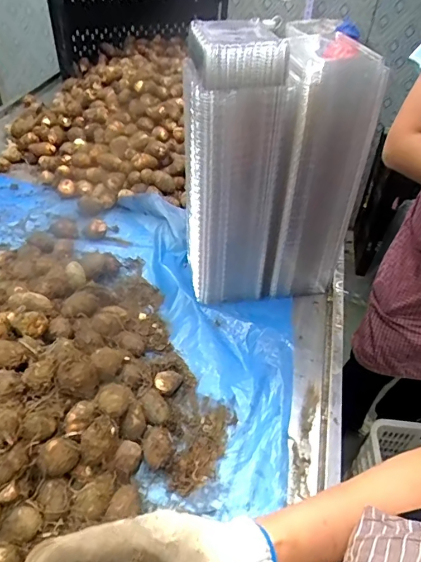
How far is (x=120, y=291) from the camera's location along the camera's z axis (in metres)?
0.795

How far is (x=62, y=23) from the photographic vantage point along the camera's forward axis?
133.1cm

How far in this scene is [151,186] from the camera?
98.5 centimetres

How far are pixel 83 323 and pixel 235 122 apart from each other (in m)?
0.387

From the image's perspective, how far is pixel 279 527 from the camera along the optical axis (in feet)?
1.101

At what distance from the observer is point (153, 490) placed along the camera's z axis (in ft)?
1.807

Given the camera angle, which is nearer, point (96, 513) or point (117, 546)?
point (117, 546)

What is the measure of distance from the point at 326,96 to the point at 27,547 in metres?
0.706

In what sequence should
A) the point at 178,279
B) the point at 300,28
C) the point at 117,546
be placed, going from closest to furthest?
1. the point at 117,546
2. the point at 178,279
3. the point at 300,28

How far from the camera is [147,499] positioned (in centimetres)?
54.0

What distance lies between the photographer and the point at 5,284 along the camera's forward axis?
708 millimetres

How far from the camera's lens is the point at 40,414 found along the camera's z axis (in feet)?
1.778

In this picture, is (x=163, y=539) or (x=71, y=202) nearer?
(x=163, y=539)

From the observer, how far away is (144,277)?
82.4 cm

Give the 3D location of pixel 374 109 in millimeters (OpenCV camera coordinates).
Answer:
(244, -255, 631)

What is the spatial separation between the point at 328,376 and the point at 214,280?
9.79 inches

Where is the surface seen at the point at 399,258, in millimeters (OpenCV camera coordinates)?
(401, -48, 901)

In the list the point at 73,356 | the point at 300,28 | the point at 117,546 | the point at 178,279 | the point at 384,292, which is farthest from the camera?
the point at 300,28

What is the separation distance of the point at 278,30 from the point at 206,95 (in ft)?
3.629

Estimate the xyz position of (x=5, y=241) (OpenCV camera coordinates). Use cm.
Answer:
(-43.0, -8.3, 89.1)

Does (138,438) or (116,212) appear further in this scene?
(116,212)

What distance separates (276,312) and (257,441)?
249mm
